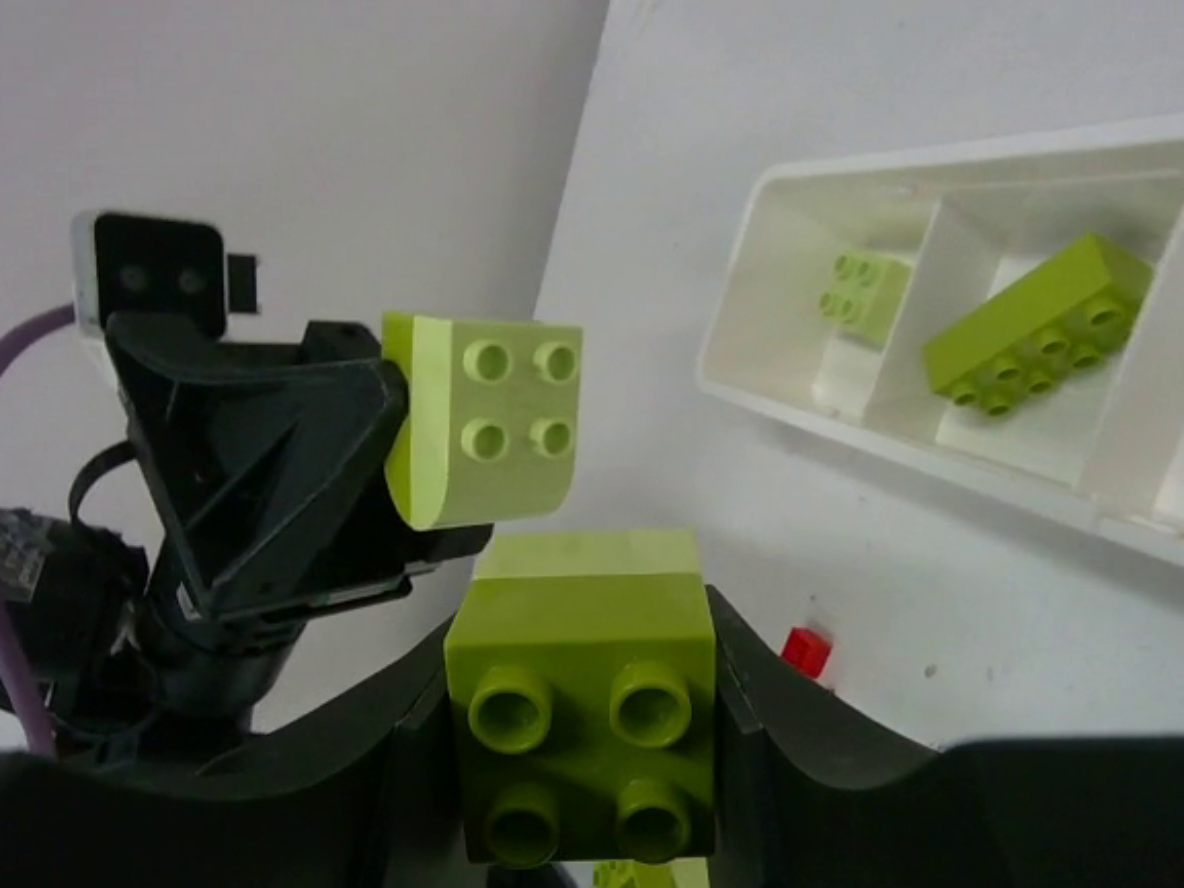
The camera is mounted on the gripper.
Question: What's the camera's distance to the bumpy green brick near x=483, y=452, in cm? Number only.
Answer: 17.0

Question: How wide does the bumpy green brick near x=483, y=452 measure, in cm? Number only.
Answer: 3.6

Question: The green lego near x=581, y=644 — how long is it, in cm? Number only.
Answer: 4.7

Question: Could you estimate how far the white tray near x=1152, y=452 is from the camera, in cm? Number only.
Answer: 22.0

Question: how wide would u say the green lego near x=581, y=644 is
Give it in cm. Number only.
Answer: 3.1

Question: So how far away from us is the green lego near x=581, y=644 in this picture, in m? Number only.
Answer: 0.093

